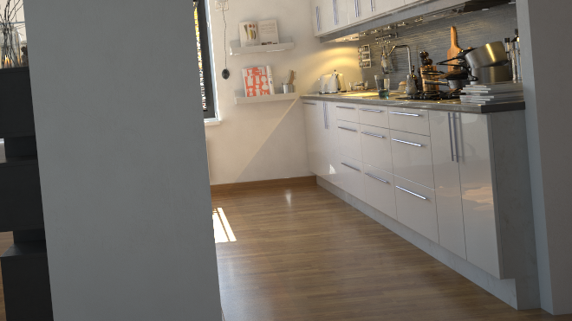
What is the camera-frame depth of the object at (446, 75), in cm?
439.8
